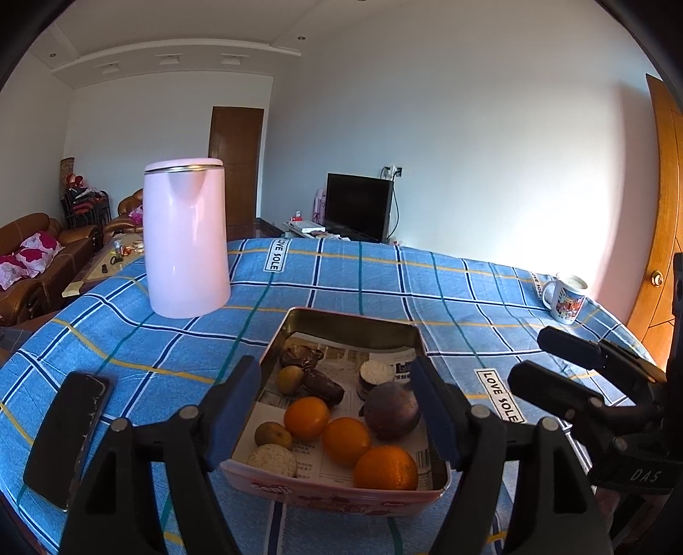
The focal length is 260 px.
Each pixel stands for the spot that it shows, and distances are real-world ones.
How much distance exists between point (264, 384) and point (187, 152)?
4209 millimetres

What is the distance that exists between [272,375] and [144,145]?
4257 mm

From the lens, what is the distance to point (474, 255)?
133.0cm

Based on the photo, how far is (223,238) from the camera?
354mm

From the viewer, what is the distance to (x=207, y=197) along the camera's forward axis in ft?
0.946

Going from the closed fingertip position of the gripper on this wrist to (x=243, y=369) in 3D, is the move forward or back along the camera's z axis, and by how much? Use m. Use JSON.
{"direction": "back", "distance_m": 0.030}

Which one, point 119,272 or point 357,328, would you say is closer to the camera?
point 357,328

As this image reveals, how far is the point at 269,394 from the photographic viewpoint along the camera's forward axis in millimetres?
225

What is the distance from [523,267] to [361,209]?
3.863 feet

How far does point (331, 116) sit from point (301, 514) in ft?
9.245

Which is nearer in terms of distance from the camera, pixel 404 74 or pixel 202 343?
pixel 202 343

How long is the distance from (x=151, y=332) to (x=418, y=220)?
165.6cm

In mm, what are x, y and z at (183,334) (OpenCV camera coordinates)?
(-188, 53, 284)

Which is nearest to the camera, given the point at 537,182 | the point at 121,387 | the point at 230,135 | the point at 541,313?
the point at 121,387

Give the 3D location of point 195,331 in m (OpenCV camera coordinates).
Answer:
(-0.176, 0.050, 0.296)

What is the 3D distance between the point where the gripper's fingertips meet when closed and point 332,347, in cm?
17.4

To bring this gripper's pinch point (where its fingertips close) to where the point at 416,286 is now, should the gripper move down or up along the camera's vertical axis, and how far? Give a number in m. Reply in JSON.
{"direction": "up", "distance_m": 0.046}

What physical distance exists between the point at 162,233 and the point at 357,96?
2312mm

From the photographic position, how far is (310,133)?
8.395ft

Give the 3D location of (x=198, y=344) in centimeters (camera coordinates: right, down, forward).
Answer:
(-15.9, 6.1, 27.3)

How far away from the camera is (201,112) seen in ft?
9.567

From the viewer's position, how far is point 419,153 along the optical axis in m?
1.493

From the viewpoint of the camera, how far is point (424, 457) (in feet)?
0.565

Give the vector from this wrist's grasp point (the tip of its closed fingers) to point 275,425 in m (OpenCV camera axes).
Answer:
(-0.043, 0.064, 0.041)

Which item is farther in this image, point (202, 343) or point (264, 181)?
point (264, 181)

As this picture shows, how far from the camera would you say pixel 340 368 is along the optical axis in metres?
0.272

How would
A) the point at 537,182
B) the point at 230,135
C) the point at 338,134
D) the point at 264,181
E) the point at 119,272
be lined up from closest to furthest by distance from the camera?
the point at 119,272
the point at 537,182
the point at 338,134
the point at 230,135
the point at 264,181
